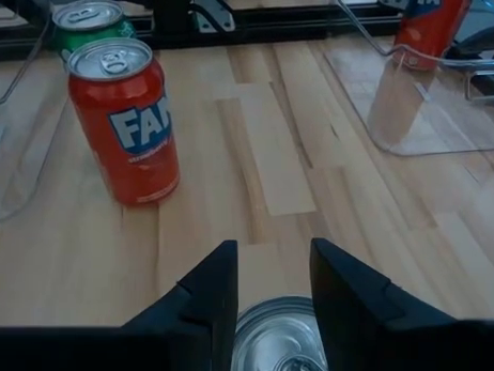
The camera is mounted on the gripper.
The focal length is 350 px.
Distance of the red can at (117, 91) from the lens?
approx. 21.6 cm
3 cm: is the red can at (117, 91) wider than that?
yes
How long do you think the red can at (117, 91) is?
approx. 12.7 cm
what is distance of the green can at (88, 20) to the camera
approx. 26.5 cm
